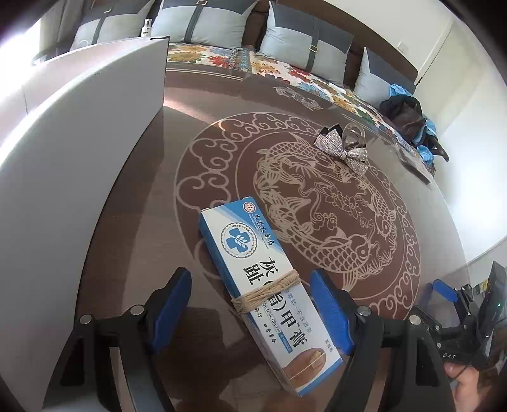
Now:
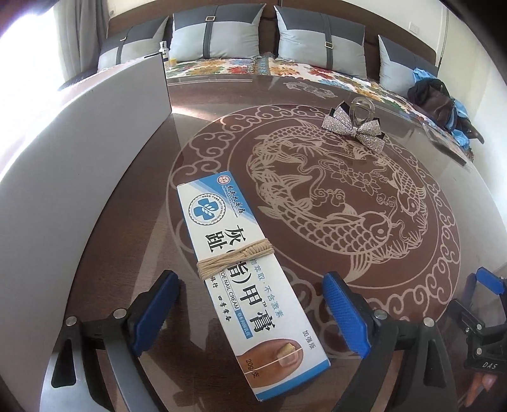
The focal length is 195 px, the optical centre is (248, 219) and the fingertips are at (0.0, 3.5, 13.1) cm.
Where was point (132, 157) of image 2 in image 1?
[126, 156]
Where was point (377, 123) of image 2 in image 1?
[365, 150]
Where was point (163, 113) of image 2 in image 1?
[157, 106]
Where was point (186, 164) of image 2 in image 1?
[191, 175]
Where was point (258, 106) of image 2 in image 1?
[253, 112]
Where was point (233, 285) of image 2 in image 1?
[274, 312]
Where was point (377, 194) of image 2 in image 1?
[360, 218]
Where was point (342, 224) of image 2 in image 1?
[336, 247]
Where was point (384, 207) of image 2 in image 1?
[365, 230]
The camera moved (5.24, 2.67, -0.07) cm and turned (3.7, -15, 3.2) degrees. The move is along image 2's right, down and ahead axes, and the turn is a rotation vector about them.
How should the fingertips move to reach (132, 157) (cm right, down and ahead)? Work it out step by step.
Match in image 1: (126, 156)
Lens distortion: noticeable, but triangulation still works here
Corrected for the turn = (126, 156) rotated by (-3.7, 15, -3.2) degrees = (187, 181)
Shift in x = 187 − 132 = 55 px
Pixels from centre = 187 − 248 = -61 px
Depth = (focal length × move right − pixels from centre × move ahead) ÷ shift = (195 × 5.24 − (-61) × (-0.07)) ÷ 55 = (1021.8 − 4.27) ÷ 55 = 1017.53 ÷ 55 = 18.5 cm
Right of the camera ≈ -13.2 cm
Down from the camera ≈ -7.1 cm
From the fingertips = (right, down, depth) − fingertips = (-13.2, -7.1, 18.5) − (0.0, 3.5, 13.1) = (-13.2, -10.6, 5.4) cm
Would closing now pinch that exact spot? no
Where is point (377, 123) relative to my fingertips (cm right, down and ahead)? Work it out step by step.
Match in image 1: (365, 150)
Lens distortion: too large to triangulate
Depth by eye ≈ 18.5 cm
Right of the camera ≈ 16.5 cm
Down from the camera ≈ -12.3 cm
From the fingertips = (right, down, depth) − fingertips = (16.5, -12.3, 18.5) − (0.0, 3.5, 13.1) = (16.5, -15.8, 5.4) cm
Would closing now pinch that exact spot? no
